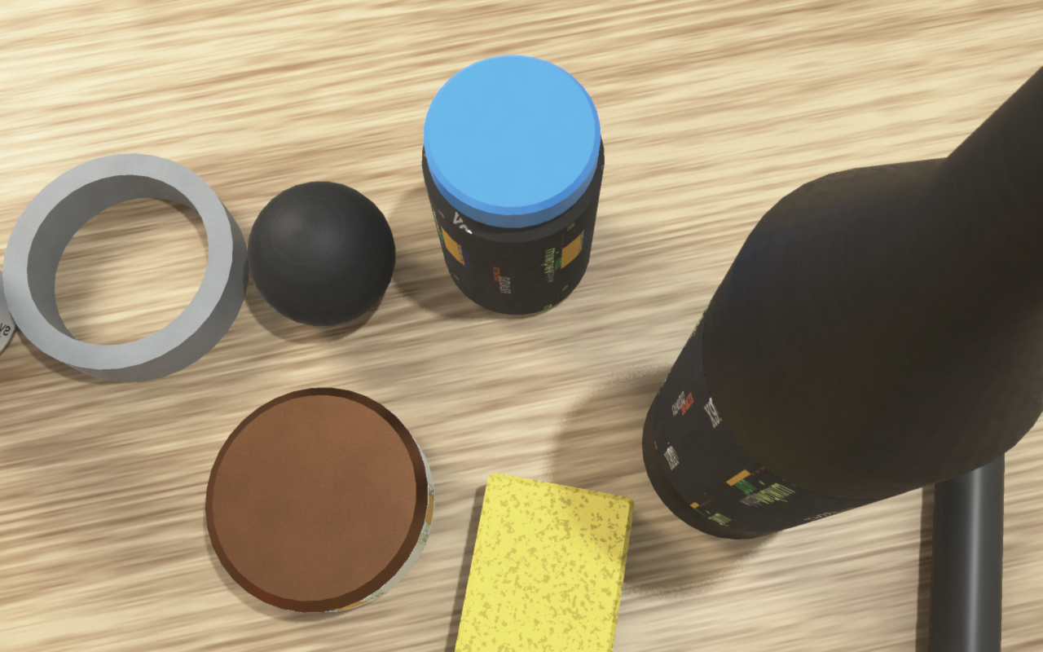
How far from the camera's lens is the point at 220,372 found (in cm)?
41.1

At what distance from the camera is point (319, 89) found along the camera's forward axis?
1.473 ft

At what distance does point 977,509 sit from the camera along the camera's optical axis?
36.6cm

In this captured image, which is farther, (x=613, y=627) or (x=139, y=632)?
(x=139, y=632)

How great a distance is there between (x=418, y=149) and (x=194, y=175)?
0.324 feet

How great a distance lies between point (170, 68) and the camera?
0.45 m

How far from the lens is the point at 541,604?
1.169 feet

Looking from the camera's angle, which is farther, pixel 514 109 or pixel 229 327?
pixel 229 327

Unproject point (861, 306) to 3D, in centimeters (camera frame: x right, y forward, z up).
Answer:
(6.5, 18.3, 0.4)

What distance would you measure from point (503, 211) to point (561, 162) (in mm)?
26

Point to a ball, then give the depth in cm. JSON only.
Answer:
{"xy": [321, 253], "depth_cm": 36.5}

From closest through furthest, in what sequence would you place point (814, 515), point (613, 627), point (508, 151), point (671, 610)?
1. point (814, 515)
2. point (508, 151)
3. point (613, 627)
4. point (671, 610)

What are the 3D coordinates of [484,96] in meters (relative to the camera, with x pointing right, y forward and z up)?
(-0.012, 0.322, 0.077)

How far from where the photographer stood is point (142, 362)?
0.39 metres

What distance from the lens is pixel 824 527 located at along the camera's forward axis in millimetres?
389

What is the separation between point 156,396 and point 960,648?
0.33 metres

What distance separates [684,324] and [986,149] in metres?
0.27

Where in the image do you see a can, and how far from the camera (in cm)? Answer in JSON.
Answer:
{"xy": [319, 501], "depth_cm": 36.0}

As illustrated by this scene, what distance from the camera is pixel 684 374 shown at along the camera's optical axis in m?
0.29
